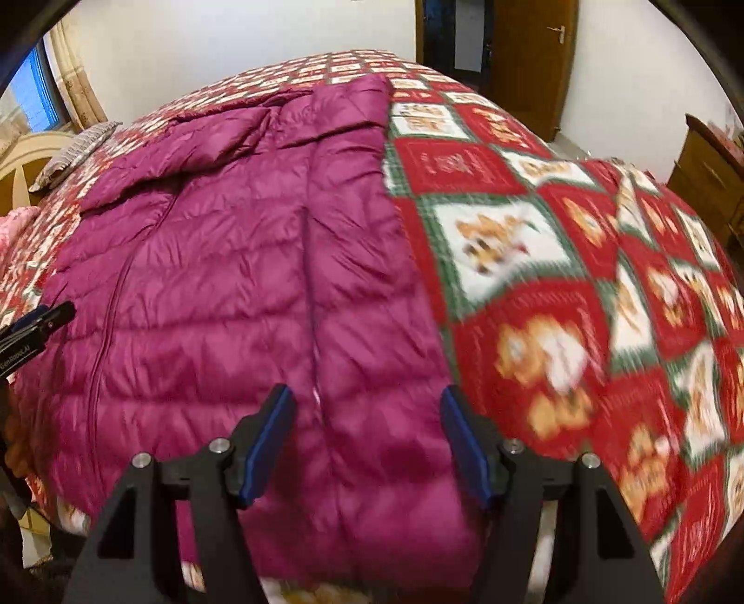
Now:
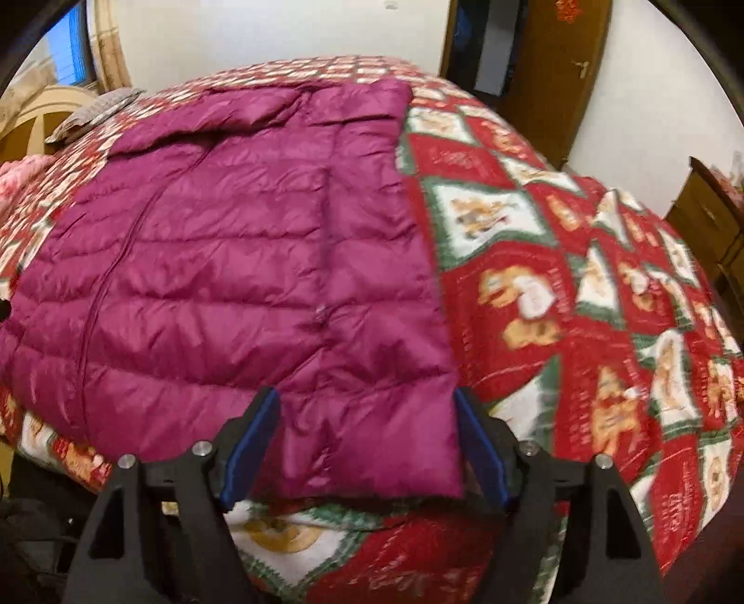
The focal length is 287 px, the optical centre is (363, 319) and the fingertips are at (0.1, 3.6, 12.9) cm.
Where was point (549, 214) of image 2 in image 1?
[570, 225]
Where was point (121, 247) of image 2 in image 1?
[102, 335]
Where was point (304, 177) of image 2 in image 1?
[280, 223]
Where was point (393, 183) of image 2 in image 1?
[384, 218]
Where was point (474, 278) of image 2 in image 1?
[493, 334]
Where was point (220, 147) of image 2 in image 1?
[186, 192]
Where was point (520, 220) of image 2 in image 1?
[539, 242]
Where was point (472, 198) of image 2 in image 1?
[479, 215]
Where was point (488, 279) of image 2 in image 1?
[509, 339]
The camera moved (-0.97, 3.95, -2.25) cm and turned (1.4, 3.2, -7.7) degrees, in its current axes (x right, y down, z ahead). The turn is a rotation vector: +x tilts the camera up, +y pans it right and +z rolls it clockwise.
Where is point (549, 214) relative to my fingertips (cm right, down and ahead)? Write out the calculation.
Match in image 1: (570, 225)
Lens distortion: too large to triangulate
Estimated depth ≈ 16.3 cm
Right of the camera ≈ 13.3 cm
Down from the camera ≈ -7.5 cm
From the fingertips = (right, down, depth) - fingertips = (13.3, -7.5, 16.3) - (0.1, 3.6, 12.9) = (13.2, -11.1, 3.4) cm
Would closing now pinch that exact spot? no
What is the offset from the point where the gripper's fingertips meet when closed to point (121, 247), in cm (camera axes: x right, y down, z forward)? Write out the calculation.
Match in image 1: (102, 335)
Lens distortion: too large to triangulate
Estimated depth ≈ 13.8 cm
Right of the camera ≈ -16.4 cm
Down from the camera ≈ -4.8 cm
From the fingertips = (right, down, depth) - fingertips = (-16.4, -4.8, 13.8) - (0.1, 3.6, 12.9) = (-16.5, -8.4, 0.9) cm
Would closing now pinch that exact spot? no
